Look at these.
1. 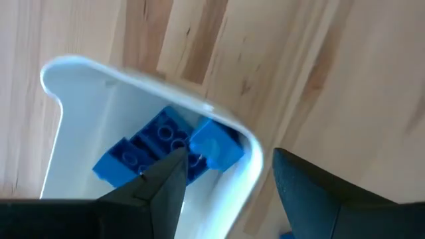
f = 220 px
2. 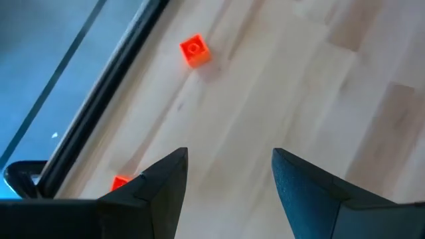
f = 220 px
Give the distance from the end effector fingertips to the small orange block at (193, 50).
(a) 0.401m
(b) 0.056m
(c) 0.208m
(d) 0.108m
c
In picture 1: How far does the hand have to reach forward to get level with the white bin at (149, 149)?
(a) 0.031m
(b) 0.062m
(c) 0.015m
b
